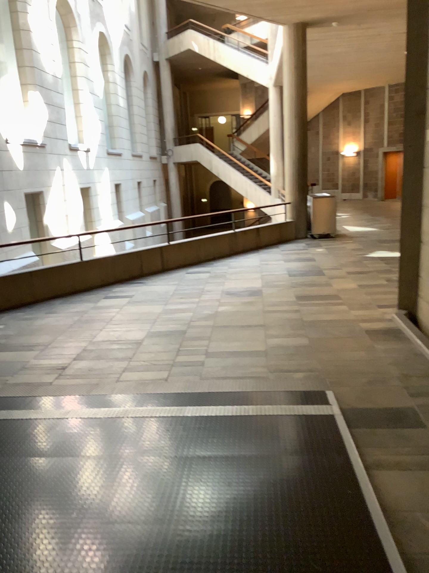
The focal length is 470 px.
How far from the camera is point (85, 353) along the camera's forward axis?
488 centimetres

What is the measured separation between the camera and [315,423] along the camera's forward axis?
3219mm

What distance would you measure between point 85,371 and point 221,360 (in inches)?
50.5

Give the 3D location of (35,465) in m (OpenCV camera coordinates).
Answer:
(-1.09, 1.14, 2.90)

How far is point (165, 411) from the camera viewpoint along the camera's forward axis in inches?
139

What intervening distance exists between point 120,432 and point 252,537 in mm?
1377

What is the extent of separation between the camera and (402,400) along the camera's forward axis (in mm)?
3568

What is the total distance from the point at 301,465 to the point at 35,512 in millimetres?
1458

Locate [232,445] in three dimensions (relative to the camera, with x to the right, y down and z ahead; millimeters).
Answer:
(120, 1047, 3000)

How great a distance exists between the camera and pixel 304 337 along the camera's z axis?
194 inches

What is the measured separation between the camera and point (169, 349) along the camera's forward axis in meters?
4.92

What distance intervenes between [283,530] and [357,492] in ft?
1.63

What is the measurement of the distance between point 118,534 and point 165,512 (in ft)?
0.85

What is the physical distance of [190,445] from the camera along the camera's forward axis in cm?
304

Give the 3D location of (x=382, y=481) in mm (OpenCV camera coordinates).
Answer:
(956, 1138, 2680)

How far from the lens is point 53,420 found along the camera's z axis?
11.5 feet

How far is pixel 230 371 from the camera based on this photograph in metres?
4.23
